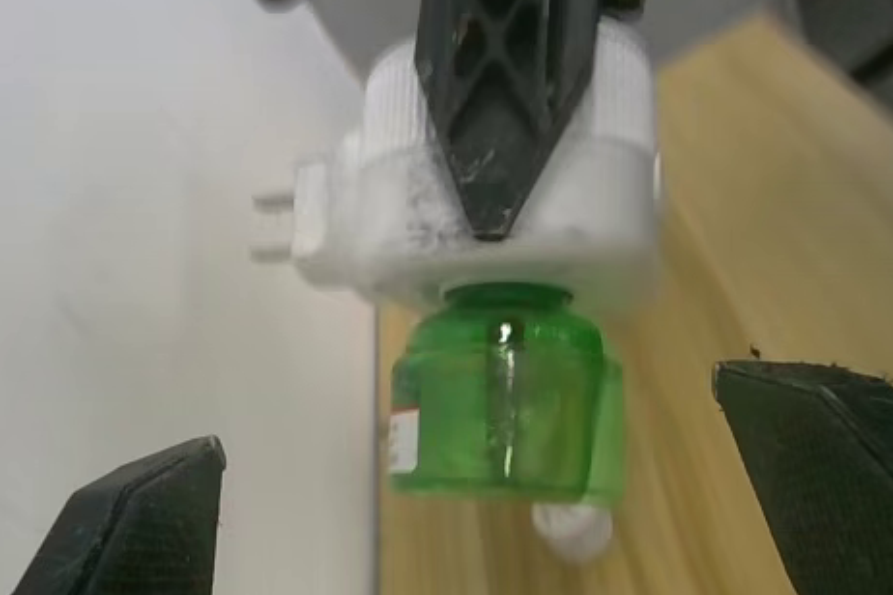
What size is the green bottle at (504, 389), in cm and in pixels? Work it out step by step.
Actual span ≈ 3.3 cm
Edge pixels: (394, 382), (621, 398)
Span in pixels = √((621 − 394)² + (398 − 382)²) = 228 px
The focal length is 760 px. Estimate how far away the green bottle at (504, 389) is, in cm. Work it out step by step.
Depth = focal length × actual span ÷ span in pixels = 760 × 3.3 ÷ 228 = 11.0 cm
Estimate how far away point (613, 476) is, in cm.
10.6
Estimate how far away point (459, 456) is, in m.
0.107
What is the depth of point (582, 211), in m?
0.106
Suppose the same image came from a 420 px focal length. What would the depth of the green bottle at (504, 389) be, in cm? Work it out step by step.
Depth = focal length × actual span ÷ span in pixels = 420 × 3.3 ÷ 228 = 6.1 cm
